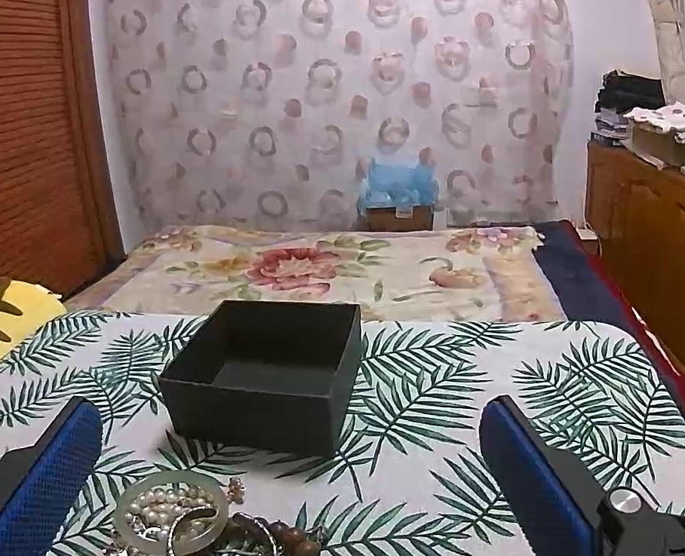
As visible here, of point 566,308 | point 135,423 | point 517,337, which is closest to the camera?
point 135,423

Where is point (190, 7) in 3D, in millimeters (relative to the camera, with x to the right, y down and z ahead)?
(-717, -1338, 1927)

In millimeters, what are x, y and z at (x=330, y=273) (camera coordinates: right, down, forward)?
(-35, -13, 1313)

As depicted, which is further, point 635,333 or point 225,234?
point 225,234

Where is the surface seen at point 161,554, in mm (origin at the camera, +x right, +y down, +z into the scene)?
(-98, 159, 215)

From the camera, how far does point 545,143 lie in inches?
80.37

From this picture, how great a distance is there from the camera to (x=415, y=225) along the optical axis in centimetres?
203.9

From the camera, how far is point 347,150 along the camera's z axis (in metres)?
2.187

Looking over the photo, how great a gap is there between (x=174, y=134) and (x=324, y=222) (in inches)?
35.26

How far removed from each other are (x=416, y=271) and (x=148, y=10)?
1.887m

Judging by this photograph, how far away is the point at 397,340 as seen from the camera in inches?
17.44

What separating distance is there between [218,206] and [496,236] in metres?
1.441

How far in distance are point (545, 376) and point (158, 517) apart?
0.323m

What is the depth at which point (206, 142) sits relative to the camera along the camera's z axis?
219.6 centimetres

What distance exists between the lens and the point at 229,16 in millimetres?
1946

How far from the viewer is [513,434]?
96 millimetres

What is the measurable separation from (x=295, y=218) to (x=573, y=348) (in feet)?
6.584

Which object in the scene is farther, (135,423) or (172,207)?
(172,207)

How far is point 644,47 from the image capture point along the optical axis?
176.0 centimetres

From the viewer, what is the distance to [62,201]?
120.7 cm

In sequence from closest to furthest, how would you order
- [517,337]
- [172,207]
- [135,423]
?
[135,423]
[517,337]
[172,207]

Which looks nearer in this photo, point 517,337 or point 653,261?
point 517,337

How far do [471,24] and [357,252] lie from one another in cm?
131.3
